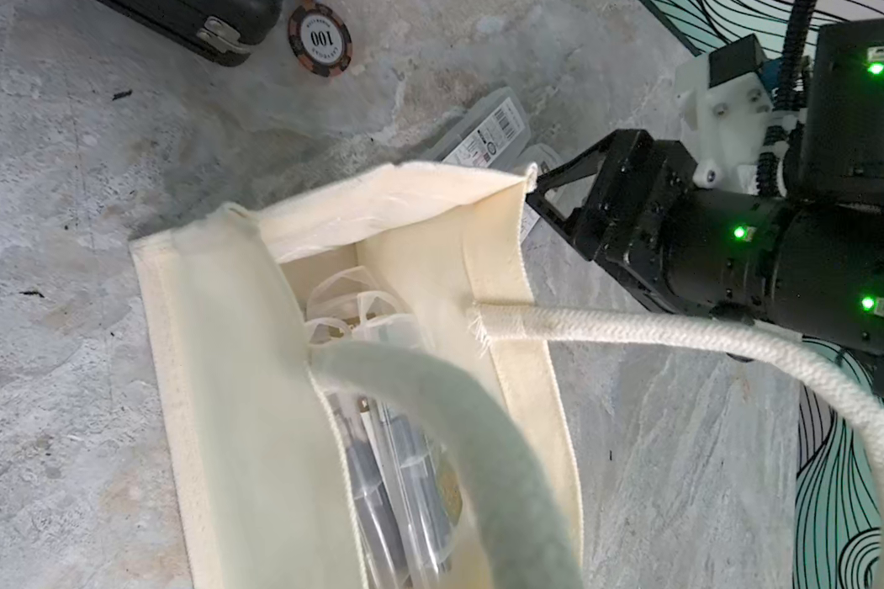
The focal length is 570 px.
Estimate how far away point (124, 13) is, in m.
0.267
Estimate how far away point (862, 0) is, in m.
0.578
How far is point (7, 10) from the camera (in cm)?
24.7
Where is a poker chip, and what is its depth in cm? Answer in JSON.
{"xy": [321, 39], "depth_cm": 34.4}
